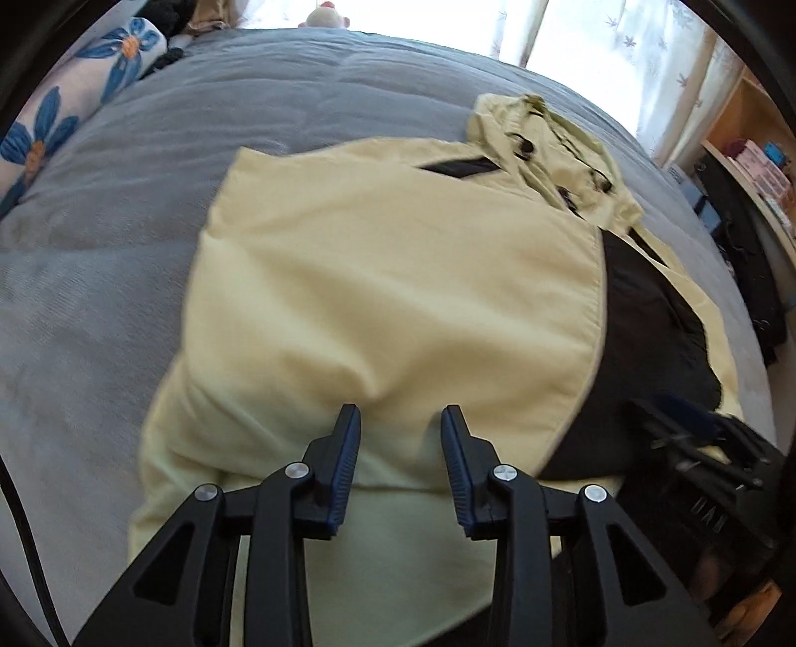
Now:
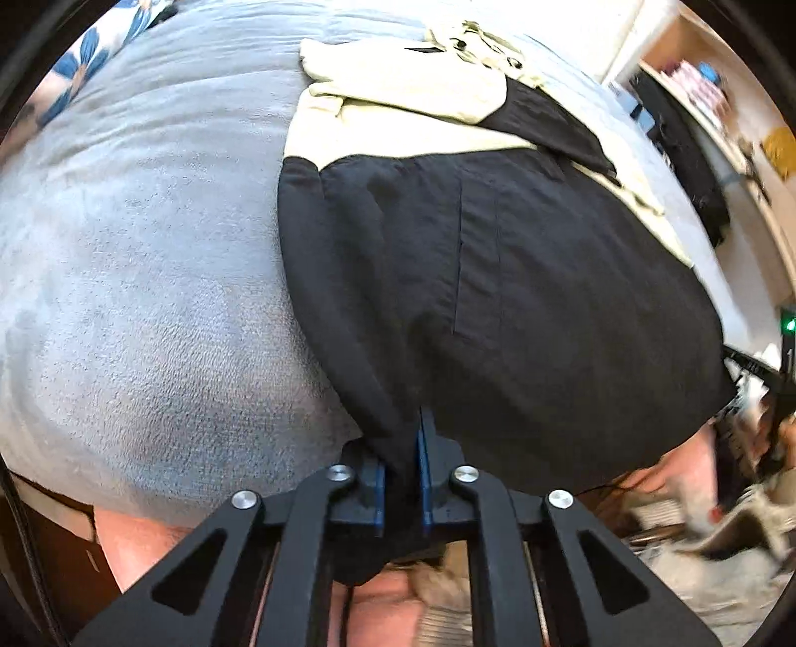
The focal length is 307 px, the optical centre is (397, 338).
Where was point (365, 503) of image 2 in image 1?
on the gripper
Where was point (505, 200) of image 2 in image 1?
out of view
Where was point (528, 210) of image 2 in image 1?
out of view
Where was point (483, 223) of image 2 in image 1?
out of view
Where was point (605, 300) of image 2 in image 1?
out of view
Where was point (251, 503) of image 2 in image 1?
on the gripper
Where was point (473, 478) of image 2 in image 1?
on the gripper
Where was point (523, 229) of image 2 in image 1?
out of view
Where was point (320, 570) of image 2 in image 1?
on the gripper
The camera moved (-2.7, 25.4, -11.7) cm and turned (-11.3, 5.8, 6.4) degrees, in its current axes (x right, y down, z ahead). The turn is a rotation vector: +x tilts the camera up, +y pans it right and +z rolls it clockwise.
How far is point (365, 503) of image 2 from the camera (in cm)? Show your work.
In image 1: it moves with the camera, so can't triangulate
Depth ~ 7.1 cm
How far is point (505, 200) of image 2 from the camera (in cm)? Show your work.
In image 1: out of view, so can't triangulate
Depth ~ 19.7 cm
